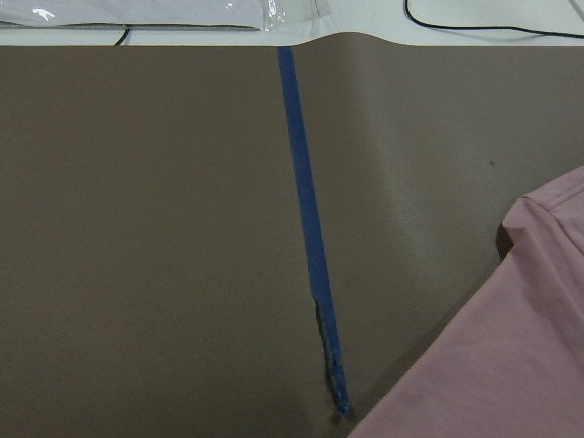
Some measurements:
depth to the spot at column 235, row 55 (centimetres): 34
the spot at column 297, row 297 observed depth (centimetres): 24
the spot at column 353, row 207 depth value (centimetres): 27
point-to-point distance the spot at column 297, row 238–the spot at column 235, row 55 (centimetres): 16
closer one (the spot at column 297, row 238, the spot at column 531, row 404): spot at column 531, row 404
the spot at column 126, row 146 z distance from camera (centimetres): 28
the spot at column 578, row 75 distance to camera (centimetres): 35
